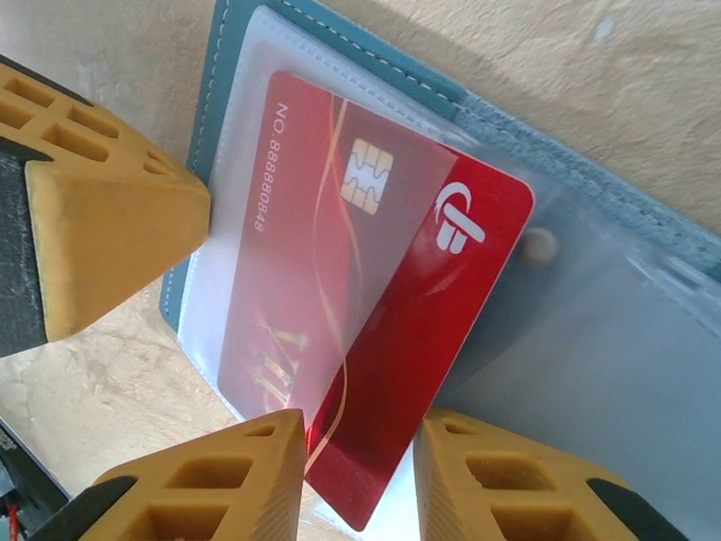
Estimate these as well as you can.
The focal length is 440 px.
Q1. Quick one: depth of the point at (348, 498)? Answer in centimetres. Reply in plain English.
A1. The range from the camera to the point at (348, 498) is 10.1 cm.

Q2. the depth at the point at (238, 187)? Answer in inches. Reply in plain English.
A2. The range from the camera to the point at (238, 187) is 4.0 in.

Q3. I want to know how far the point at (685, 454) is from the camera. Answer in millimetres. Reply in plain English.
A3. The point at (685, 454) sits 69 mm from the camera.

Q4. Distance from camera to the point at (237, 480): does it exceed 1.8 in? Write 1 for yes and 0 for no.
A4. 1

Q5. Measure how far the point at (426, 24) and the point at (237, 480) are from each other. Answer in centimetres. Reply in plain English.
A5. The straight-line distance between the point at (426, 24) and the point at (237, 480) is 8.3 cm.

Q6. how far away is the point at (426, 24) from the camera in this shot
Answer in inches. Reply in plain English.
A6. The camera is separated from the point at (426, 24) by 3.0 in.

